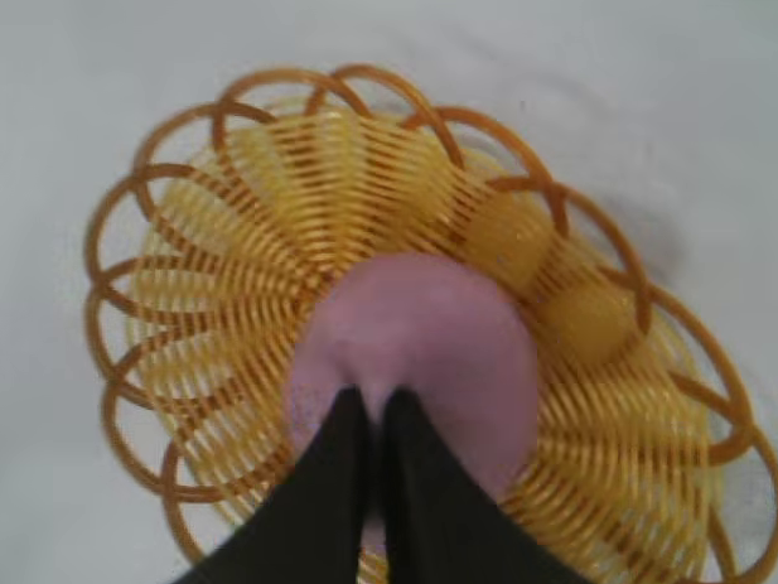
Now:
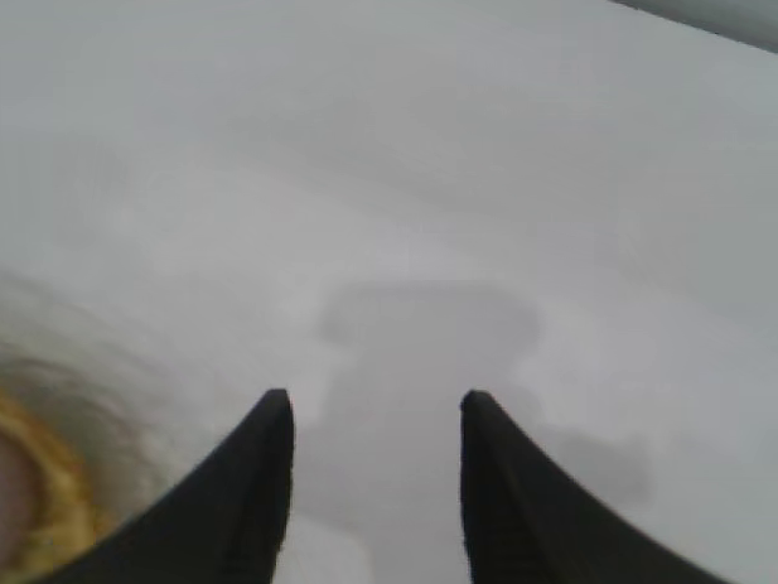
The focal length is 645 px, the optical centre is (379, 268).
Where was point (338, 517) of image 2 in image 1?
out of view
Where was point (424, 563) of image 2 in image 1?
out of view
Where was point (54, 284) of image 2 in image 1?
[581, 84]
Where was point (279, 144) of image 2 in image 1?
out of view
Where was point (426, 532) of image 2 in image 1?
out of view
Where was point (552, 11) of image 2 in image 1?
out of view
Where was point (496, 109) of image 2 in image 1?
out of view
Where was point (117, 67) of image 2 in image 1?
out of view
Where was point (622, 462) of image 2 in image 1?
out of view
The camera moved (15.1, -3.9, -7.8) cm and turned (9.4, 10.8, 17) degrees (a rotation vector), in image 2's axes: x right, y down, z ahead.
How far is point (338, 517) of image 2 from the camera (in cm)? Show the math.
In image 1: out of view, so can't triangulate
Depth by eye ≈ 25.0 cm
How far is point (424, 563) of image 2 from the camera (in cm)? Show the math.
In image 1: out of view, so can't triangulate
Depth by eye ≈ 24.3 cm
